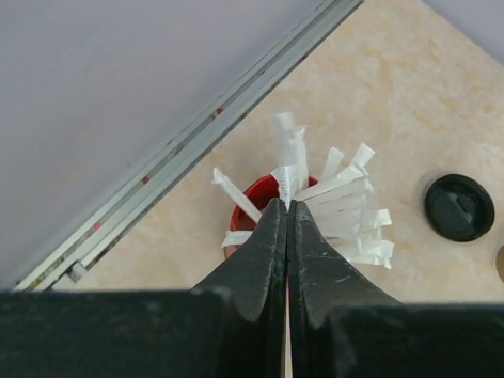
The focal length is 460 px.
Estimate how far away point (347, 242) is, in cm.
38.8
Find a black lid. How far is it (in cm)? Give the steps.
Position in the image: (458, 201)
Edges: (432, 183), (483, 233)
Apparent span = √((483 − 432)² + (233 − 183)²) = 71 px
True span ≈ 9.3 cm
Depth = focal length × true span / apparent span = 460 × 9.3 / 71 = 60.3 cm
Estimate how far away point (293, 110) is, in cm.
65.4
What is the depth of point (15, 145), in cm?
36.4
